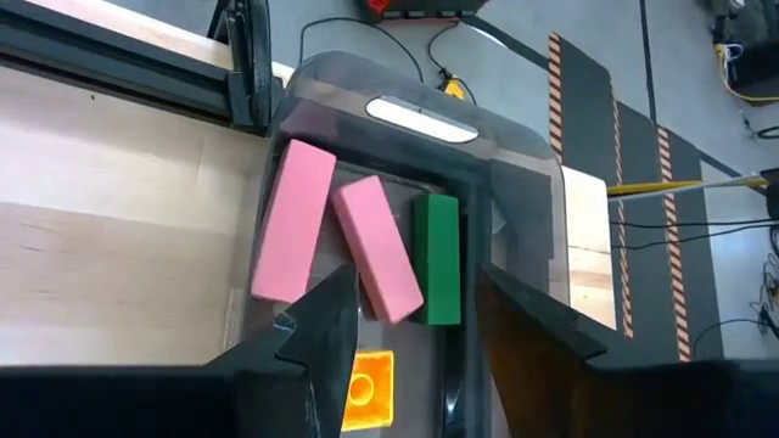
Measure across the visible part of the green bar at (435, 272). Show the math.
Physical span ≈ 7.3 cm
Endpoints: (434, 195), (437, 325)
Apparent span = √((437 − 434)² + (325 − 195)²) = 130 px
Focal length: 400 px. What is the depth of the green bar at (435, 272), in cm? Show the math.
Depth = focal length × physical span / apparent span = 400 × 7.3 / 130 = 22.5 cm
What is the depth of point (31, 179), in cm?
15.1
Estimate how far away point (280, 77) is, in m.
0.183
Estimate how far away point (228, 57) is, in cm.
19.6
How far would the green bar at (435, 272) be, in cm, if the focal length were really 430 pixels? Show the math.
Depth = focal length × physical span / apparent span = 430 × 7.3 / 130 = 24.1 cm
